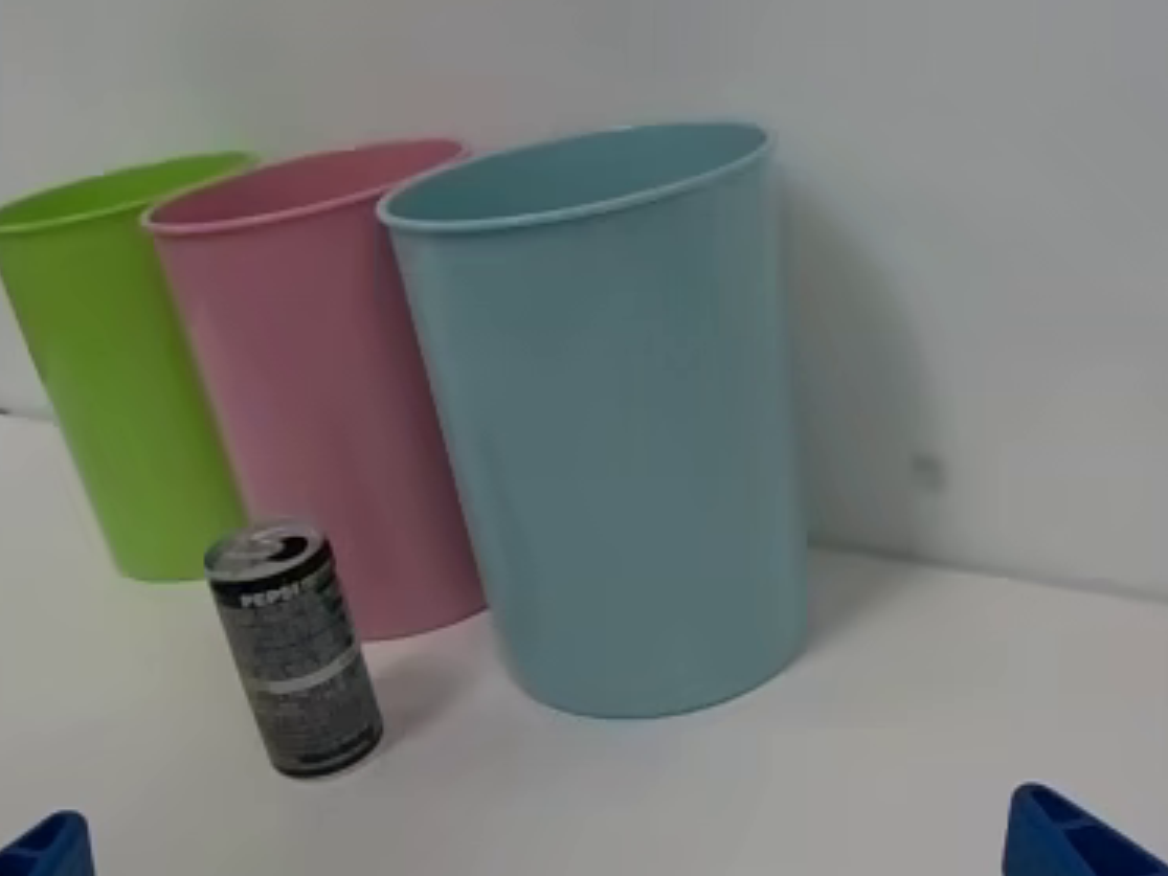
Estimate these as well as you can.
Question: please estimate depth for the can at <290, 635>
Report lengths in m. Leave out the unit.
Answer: 0.50

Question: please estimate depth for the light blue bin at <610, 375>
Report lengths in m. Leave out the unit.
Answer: 0.47

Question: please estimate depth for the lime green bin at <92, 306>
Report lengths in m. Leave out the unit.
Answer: 0.66

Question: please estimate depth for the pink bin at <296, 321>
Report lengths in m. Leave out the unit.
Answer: 0.56

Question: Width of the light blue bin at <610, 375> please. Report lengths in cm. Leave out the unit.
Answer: 14

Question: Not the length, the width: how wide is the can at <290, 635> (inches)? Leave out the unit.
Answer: 2

